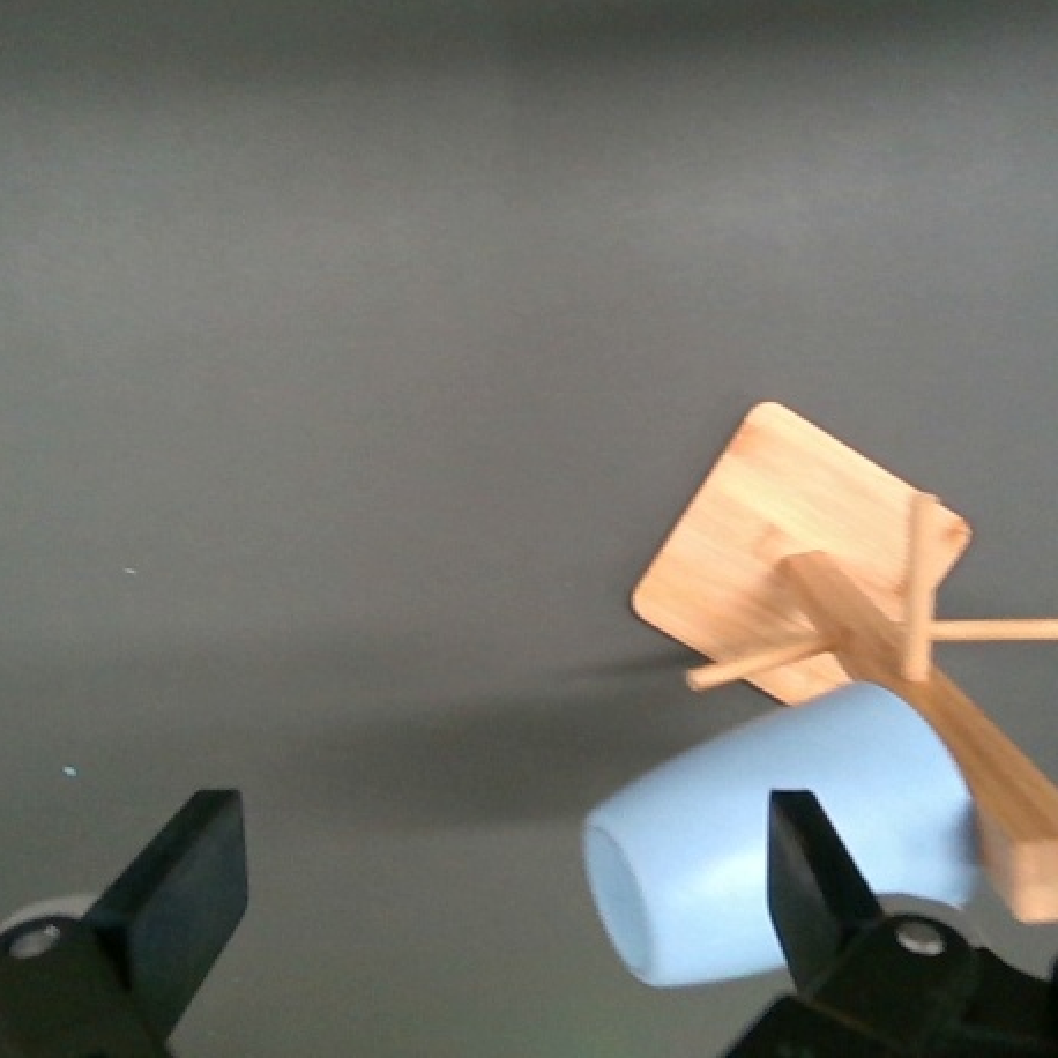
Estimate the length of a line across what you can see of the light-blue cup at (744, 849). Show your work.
Real size ≈ 12.3 cm
Opposite edges: (594, 900), (961, 776)
Apparent size = √((961 − 594)² + (900 − 776)²) = 387 px
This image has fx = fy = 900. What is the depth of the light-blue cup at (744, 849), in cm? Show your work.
Distance from the camera = focal length × real size ÷ apparent size = 900 × 12.3 ÷ 387 = 28.6 cm
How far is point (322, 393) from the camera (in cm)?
57.2
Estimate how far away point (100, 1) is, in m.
0.540
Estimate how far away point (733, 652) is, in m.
0.577
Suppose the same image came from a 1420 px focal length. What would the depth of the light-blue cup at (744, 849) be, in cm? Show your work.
Distance from the camera = focal length × real size ÷ apparent size = 1420 × 12.3 ÷ 387 = 45.1 cm
